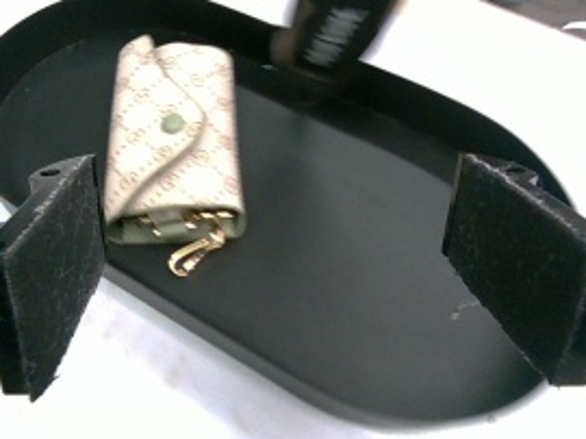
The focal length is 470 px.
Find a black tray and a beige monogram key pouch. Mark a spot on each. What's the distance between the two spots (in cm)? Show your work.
Black tray: at (328, 298), depth ≈ 20.5 cm
Beige monogram key pouch: at (172, 185), depth ≈ 20.1 cm
Gap across the image ≈ 8.3 cm
Depth gap = 20.5 − 20.1 = 0.4 cm
Total distance = √(gap across the image² + depth gap²) = √(8.3² + 0.4²) = 8.3 cm
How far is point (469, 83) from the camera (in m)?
0.280
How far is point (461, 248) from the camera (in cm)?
10.6
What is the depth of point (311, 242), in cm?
22.0
